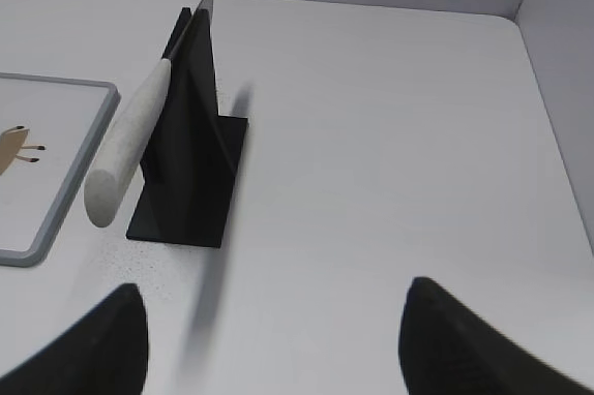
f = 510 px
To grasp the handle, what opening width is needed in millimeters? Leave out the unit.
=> 22
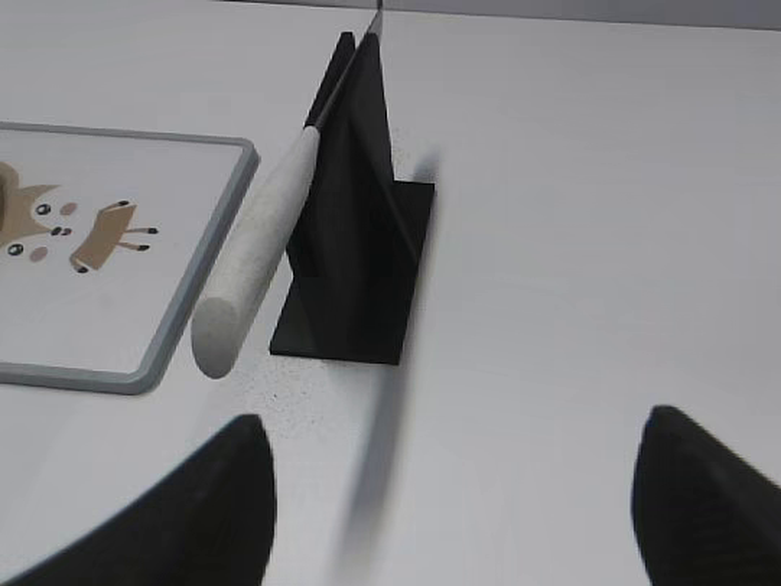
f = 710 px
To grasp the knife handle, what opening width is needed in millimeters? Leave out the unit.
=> 23
